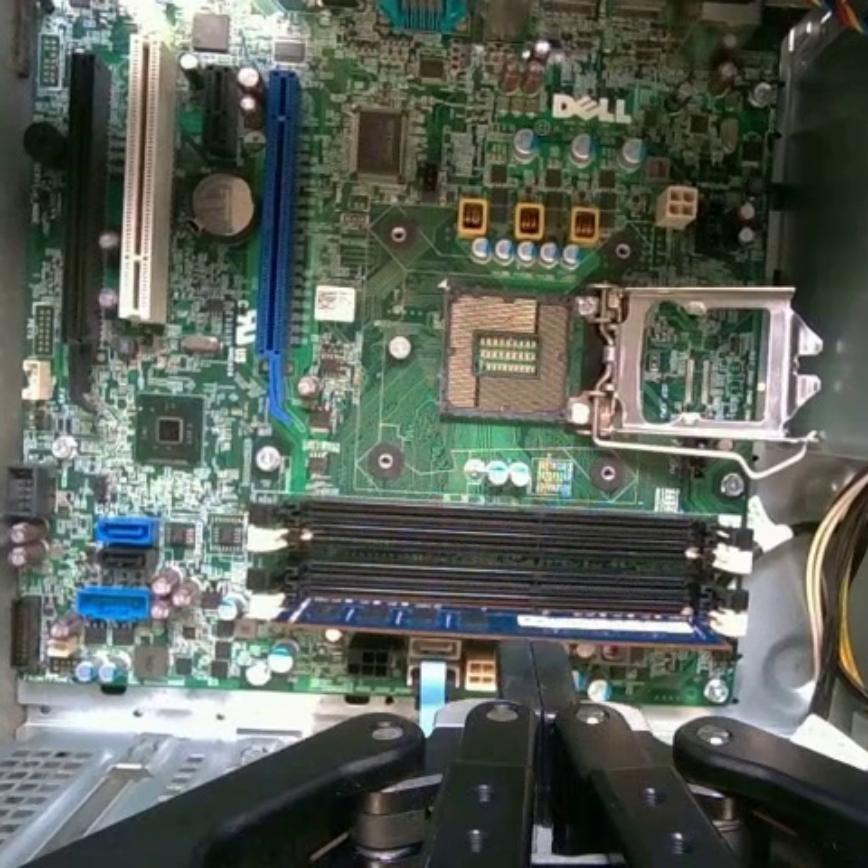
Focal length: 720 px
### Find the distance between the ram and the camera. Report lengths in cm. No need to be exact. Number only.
22

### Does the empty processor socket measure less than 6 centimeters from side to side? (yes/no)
yes

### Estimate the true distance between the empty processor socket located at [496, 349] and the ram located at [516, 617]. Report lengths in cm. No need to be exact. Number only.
9

